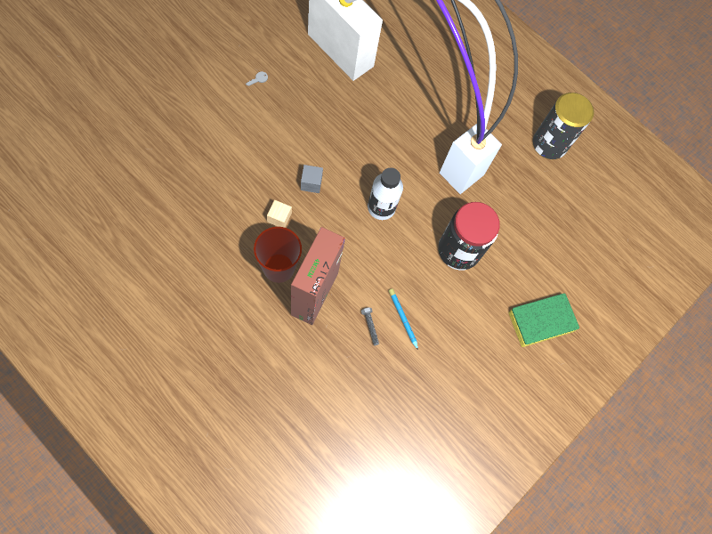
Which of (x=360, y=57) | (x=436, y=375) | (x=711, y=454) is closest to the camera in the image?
(x=436, y=375)

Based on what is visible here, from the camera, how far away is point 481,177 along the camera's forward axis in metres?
1.22

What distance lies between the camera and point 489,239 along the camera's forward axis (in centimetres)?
104.3

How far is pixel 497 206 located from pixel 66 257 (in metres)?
0.72

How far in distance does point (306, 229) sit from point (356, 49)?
1.050 feet

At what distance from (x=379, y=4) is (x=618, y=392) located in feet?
3.80

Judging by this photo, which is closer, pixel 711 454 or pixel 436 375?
pixel 436 375

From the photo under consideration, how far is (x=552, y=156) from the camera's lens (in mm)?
1226

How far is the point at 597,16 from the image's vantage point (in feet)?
7.21

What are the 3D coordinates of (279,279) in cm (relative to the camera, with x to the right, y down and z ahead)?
(-12.1, 1.9, 109.0)

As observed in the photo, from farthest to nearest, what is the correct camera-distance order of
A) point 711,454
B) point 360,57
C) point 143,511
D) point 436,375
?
point 711,454
point 360,57
point 436,375
point 143,511

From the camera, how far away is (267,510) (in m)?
1.01

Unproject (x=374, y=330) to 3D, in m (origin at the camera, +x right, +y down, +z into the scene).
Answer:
(0.029, 0.102, 1.097)

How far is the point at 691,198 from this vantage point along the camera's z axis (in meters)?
1.24

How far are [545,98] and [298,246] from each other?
57.3cm

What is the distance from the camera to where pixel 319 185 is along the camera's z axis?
1151 mm

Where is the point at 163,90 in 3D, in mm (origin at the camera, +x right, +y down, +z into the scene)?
(-342, -313, 1218)

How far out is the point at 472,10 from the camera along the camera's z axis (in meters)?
1.01

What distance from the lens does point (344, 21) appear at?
45.08 inches

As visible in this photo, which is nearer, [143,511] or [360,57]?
[143,511]

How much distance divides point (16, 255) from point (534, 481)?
88.9cm

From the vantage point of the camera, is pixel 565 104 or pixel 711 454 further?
pixel 711 454

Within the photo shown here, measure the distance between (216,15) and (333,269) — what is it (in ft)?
1.92
